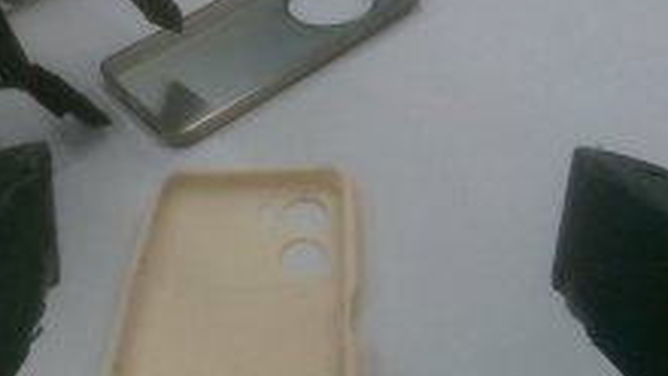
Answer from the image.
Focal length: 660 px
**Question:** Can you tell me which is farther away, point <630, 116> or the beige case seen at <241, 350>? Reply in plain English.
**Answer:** Point <630, 116> is further away.

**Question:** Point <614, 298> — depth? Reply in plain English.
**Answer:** Around 3.7in.

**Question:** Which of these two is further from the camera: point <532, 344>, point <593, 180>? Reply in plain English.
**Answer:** Farther: point <532, 344>

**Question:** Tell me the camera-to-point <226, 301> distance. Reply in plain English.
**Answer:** Roughly 9.5in.

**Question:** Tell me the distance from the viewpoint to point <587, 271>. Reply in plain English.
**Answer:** About 3.9in.

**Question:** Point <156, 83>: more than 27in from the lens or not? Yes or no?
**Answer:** no

